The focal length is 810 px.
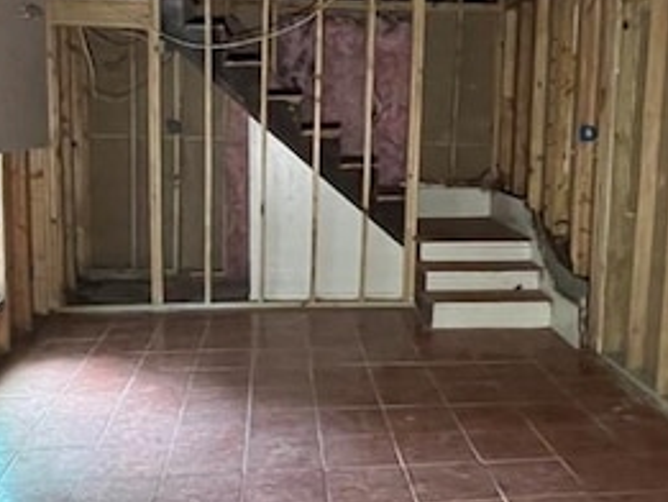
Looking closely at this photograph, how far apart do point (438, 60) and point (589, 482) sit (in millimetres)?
4867

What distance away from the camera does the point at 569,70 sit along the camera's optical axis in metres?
5.49

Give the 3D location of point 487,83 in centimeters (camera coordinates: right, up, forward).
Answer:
(141, 154, 736)

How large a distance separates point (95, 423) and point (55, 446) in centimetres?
29

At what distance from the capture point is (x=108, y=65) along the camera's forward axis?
22.1 ft

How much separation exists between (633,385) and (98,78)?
15.8 ft

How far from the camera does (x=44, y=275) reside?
5.68 m

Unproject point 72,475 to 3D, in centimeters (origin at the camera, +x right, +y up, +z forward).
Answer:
(-104, -88, 323)

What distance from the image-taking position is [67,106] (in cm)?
600

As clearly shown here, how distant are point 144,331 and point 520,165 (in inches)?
130

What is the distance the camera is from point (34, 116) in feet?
16.8

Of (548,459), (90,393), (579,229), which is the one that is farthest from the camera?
(579,229)

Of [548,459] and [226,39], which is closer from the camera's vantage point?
[548,459]

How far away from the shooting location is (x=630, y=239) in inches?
181

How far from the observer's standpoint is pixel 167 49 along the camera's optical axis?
598cm

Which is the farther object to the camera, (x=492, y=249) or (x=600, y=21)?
(x=492, y=249)

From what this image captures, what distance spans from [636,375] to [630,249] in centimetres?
72

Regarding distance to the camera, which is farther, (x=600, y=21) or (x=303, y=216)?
(x=303, y=216)

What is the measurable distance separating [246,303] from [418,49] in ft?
7.34

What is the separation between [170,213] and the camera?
22.9 feet

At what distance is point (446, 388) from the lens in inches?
170

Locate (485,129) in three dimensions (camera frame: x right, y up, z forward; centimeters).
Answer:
(139, 113, 743)

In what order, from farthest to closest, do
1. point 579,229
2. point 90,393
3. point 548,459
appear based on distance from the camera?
point 579,229
point 90,393
point 548,459
